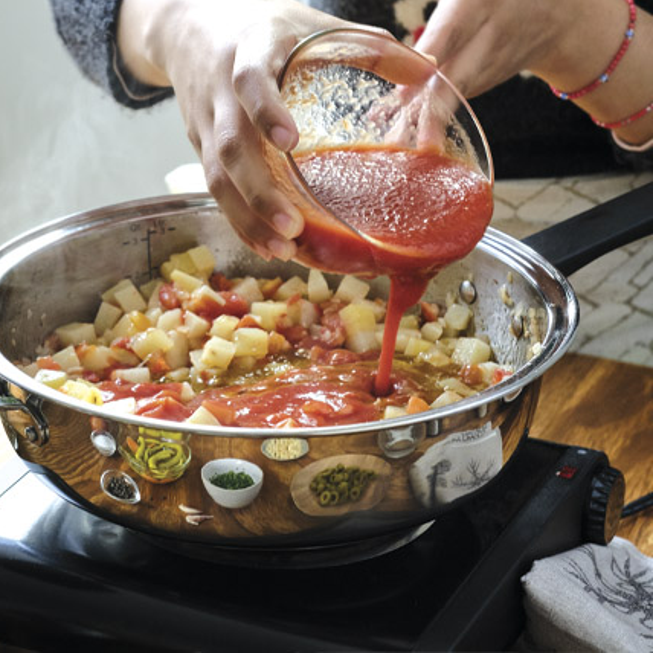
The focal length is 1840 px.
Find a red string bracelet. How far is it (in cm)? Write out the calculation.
Position in the image: (614, 60)
Edge pixels: (579, 98), (636, 8)
Size in pixels = sqrt((636 - 579)^2 + (98 - 8)^2) = 107 px
Real size: about 5.8 cm
Depth = focal length * real size / size in pixels = 1840 * 5.8 / 107 = 99.7 cm
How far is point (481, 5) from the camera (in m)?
0.915
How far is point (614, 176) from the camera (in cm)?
114.9
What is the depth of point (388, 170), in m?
0.811
